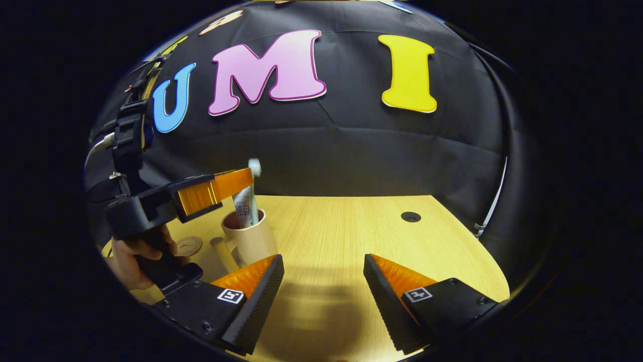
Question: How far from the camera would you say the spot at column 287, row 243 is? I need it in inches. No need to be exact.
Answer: Approximately 12 inches

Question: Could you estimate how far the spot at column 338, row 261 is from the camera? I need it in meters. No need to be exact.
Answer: Approximately 0.25 meters

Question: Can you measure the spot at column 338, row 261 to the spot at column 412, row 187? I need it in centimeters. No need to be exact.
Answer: Approximately 37 centimeters

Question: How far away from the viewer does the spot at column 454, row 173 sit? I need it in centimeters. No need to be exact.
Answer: Approximately 42 centimeters

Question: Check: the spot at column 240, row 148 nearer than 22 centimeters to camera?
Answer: No

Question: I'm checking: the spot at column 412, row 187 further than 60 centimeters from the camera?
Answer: No

